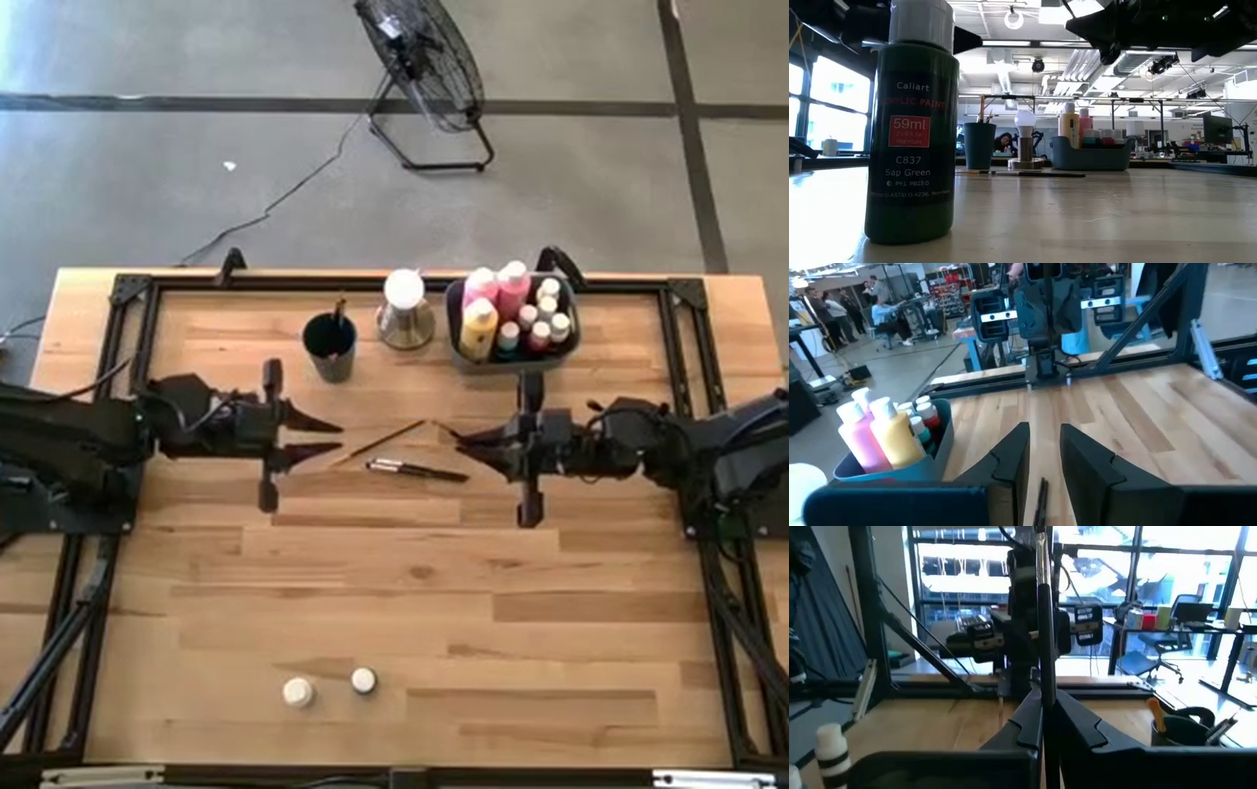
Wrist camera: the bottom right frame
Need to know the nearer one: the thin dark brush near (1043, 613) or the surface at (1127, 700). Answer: the thin dark brush near (1043, 613)
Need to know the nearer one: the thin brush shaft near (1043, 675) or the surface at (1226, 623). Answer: the thin brush shaft near (1043, 675)
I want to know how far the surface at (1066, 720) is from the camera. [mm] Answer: 76 millimeters
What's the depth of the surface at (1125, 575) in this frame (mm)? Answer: 3505 millimeters
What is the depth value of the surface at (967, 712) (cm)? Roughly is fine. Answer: 57 centimeters
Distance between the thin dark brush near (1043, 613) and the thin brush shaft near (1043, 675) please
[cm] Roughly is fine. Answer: 3 centimeters
